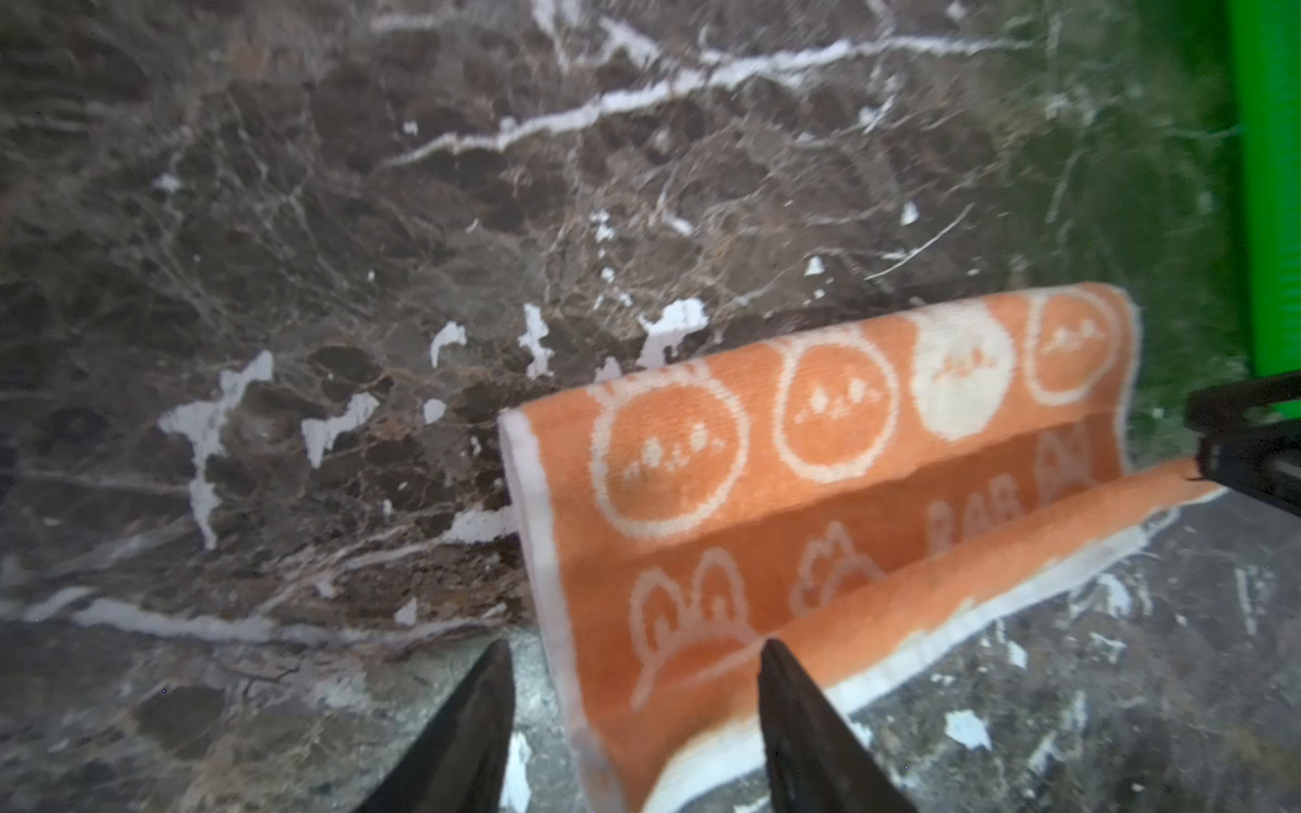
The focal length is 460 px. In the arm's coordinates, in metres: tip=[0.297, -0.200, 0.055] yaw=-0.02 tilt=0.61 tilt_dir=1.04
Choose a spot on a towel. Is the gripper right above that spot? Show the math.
Towel: at (842, 489)
Going straight down, the gripper lands at: (593, 616)
Error right in the image ≈ 0.084 m
Error up in the image ≈ 0.028 m
Image right, in the arm's axes = (cos(yaw), sin(yaw)) = (cos(-0.02), sin(-0.02)) = (1.000, -0.020)
Image up, in the arm's axes = (-sin(yaw), cos(yaw)) = (0.020, 1.000)
Move = error right * image right + error up * image up = 0.084 * (1.000, -0.020) + 0.028 * (0.020, 1.000) = (0.085, 0.026) m
Goal = tip + move = (0.297, -0.200) + (0.085, 0.026) = (0.382, -0.174) m
Distance to move = sqrt(0.085^2 + 0.026^2) = 0.089 m
Lined up (within 0.02 m)? 0.089 >= 0.02, so no
